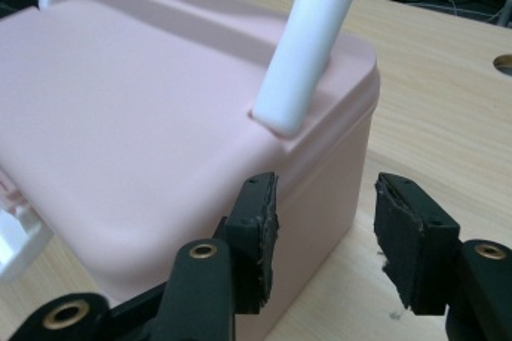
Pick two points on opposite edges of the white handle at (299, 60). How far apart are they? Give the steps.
True size ≈ 1.8 cm
Opposite edges: (276, 51), (322, 70)
Size in pixels = √((322 − 276)² + (70 − 51)²) = 50 px
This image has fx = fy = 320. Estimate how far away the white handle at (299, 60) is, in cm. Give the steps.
Depth = focal length × true size / size in pixels = 320 × 1.8 / 50 = 11.5 cm
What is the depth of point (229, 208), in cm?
9.4
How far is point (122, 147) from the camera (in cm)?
12.2
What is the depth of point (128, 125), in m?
0.129
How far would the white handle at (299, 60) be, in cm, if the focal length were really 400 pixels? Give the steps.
Depth = focal length × true size / size in pixels = 400 × 1.8 / 50 = 14.4 cm
